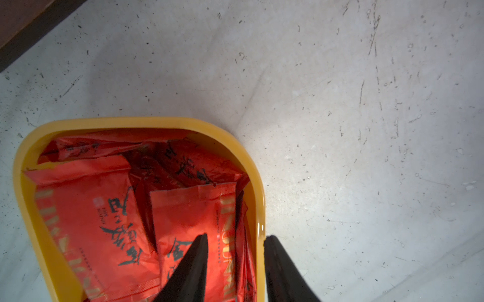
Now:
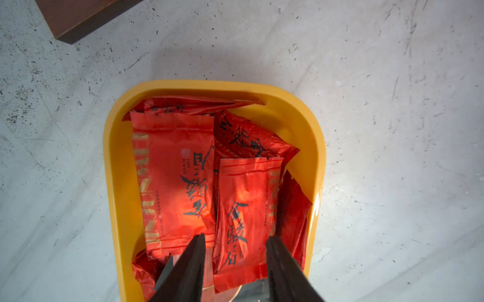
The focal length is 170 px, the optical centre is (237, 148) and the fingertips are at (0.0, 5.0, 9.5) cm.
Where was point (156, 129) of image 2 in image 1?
[63, 179]
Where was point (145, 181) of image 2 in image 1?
[63, 240]
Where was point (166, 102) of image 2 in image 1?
[79, 141]
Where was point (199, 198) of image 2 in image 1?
[131, 245]
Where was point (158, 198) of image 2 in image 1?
[83, 254]
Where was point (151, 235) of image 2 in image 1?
[92, 292]
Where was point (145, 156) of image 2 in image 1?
[53, 214]
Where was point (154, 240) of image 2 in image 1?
[97, 295]
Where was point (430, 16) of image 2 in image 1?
[395, 7]
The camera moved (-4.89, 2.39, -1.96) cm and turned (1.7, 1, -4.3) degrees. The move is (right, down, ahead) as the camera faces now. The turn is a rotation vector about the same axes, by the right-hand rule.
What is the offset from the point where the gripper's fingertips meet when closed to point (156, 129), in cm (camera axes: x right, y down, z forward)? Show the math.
Match in image 1: (63, 179)
Lens distortion: small
Corrected for the turn = (63, 179) rotated by (-1.7, -1, 4.3) degrees = (54, 171)
Parallax in x = 54 - 156 = -102 px
Pixels from centre = 54 - 237 = -183 px
Depth = (focal length × move right - pixels from centre × move ahead) / parallax = (170 × (-4.89) - (-183) × (-1.96)) / (-102) = (-831.3 - 358.68) / (-102) = -1189.98 / (-102) = 11.7 cm
Right of the camera = (x - centre x) × depth / focal length = (156 - 237) × 11.7 / 170 = -5.6 cm
Down from the camera = (y - centre y) × depth / focal length = (129 - 148) × 11.7 / 170 = -1.3 cm
Offset = (right, down, depth) - fingertips = (-5.6, -1.3, 11.7) - (0.0, 5.0, 9.5) = (-5.6, -6.3, 2.2) cm
Between the fingers? no
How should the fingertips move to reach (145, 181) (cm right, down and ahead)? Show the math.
Match in image 1: (63, 240)
Lens distortion: small
Corrected for the turn = (63, 240) rotated by (-1.7, -1, 4.3) degrees = (47, 234)
Parallax in x = 47 - 145 = -98 px
Pixels from centre = 47 - 237 = -190 px
Depth = (focal length × move right - pixels from centre × move ahead) / parallax = (170 × (-4.89) - (-190) × (-1.96)) / (-98) = (-831.3 - 372.4) / (-98) = -1203.7 / (-98) = 12.3 cm
Right of the camera ≈ -6.7 cm
Down from the camera ≈ 2.2 cm
Offset = (right, down, depth) - fingertips = (-6.7, 2.2, 12.3) - (0.0, 5.0, 9.5) = (-6.7, -2.8, 2.8) cm
Between the fingers? no
